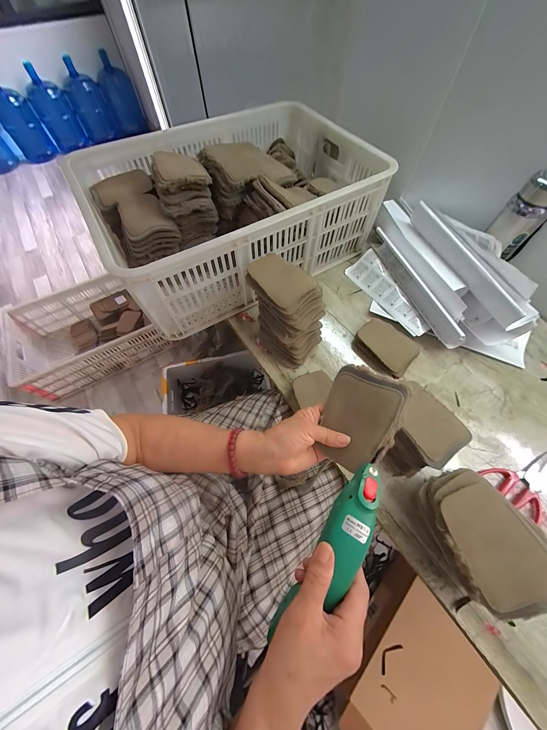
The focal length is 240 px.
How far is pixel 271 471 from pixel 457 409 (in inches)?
15.75

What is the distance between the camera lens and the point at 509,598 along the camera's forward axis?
10.41 inches

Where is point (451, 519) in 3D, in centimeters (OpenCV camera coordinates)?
(22.4, 19.5, 30.1)

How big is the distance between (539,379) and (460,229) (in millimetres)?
365

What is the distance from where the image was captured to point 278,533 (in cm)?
39.2

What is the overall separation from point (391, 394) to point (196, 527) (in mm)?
266

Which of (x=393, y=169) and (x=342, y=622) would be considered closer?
(x=342, y=622)

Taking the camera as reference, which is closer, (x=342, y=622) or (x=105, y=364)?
(x=342, y=622)

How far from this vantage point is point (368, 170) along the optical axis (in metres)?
0.566

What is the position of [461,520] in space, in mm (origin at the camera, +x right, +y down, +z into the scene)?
(234, 193, 296)

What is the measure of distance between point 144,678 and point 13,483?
15.7 cm

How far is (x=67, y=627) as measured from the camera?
0.156m

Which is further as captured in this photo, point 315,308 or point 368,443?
point 315,308

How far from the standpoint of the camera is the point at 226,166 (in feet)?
2.023

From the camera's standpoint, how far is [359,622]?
0.681 ft

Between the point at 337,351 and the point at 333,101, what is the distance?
111.4 centimetres

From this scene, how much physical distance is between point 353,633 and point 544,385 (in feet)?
1.952

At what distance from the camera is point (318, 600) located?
0.210 m

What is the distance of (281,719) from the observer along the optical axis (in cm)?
18.7

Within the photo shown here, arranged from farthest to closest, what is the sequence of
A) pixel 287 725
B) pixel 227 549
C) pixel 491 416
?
pixel 491 416
pixel 227 549
pixel 287 725

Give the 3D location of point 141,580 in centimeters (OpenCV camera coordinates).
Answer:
(-9.0, 14.7, 16.3)

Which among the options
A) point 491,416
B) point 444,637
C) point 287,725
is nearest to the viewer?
point 287,725

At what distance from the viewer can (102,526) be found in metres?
0.196
